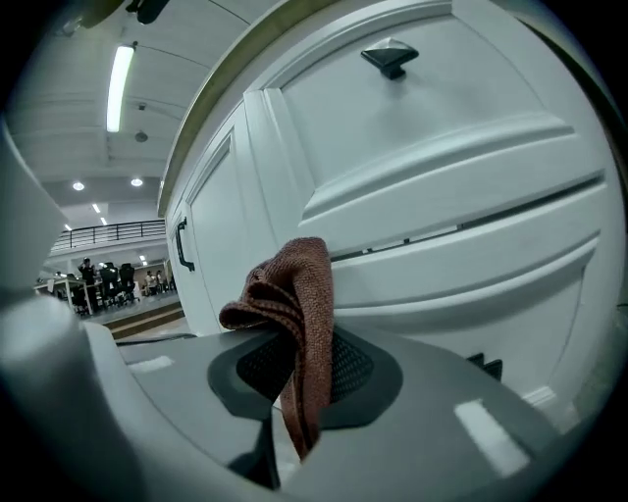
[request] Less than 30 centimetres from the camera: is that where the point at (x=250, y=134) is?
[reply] Yes.
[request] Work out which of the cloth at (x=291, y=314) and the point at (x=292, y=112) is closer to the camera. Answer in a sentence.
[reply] Measured from the camera, the closer of the cloth at (x=291, y=314) and the point at (x=292, y=112) is the cloth at (x=291, y=314).
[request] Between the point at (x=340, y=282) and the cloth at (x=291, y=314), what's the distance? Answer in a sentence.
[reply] The segment joining the point at (x=340, y=282) and the cloth at (x=291, y=314) has a length of 3.9 centimetres.
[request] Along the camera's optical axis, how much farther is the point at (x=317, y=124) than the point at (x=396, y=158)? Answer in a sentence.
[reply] The point at (x=317, y=124) is farther from the camera than the point at (x=396, y=158) by 2.3 centimetres.
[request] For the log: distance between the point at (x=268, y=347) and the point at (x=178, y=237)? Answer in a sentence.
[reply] Going straight from the point at (x=268, y=347) to the point at (x=178, y=237) covers 37.4 centimetres.
